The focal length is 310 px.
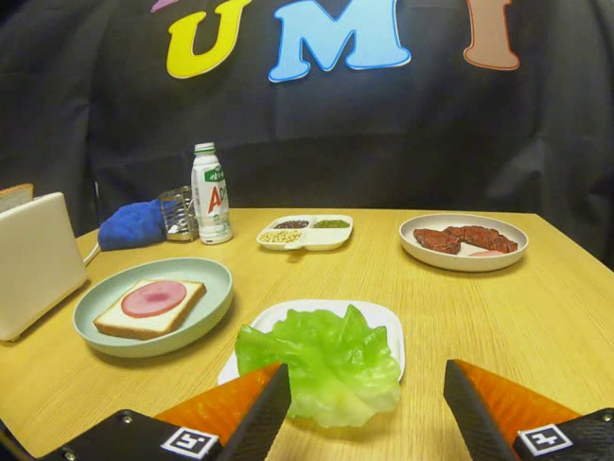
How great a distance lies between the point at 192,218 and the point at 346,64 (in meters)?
0.538

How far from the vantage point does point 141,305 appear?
30.9cm

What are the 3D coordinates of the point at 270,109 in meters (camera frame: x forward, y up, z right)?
(0.765, 0.365, -0.111)

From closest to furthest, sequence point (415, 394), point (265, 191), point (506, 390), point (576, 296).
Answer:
point (506, 390), point (415, 394), point (576, 296), point (265, 191)

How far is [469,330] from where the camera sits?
0.245 metres

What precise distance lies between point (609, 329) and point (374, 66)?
73.5 cm

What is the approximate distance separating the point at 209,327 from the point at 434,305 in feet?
0.753

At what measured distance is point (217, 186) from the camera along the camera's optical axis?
1.792ft

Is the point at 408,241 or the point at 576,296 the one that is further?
the point at 408,241

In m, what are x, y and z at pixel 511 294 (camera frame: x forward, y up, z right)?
(0.288, -0.083, 0.228)

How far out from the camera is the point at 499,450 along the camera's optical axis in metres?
0.056

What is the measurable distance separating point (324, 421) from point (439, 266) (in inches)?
11.22

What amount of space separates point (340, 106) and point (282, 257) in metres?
0.460

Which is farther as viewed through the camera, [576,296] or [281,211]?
[281,211]

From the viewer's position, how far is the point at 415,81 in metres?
0.592

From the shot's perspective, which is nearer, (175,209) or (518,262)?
(518,262)

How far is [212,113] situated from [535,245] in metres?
0.906

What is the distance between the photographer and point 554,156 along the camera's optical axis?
0.499 metres

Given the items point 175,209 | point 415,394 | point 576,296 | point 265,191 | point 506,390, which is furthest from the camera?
point 265,191

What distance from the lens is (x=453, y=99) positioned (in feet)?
1.857

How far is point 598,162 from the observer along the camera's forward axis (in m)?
0.446

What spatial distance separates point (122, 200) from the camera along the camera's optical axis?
1.044 meters

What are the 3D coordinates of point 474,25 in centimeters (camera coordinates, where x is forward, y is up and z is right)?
(48.4, 56.3, 34.4)
